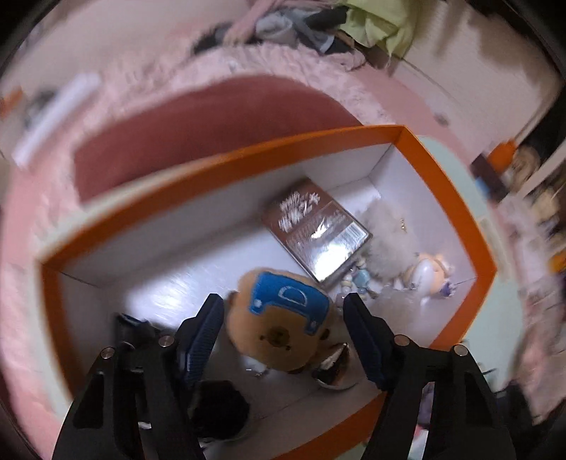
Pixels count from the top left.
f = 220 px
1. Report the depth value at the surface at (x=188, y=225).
109 mm
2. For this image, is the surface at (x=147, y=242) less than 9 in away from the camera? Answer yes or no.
Yes
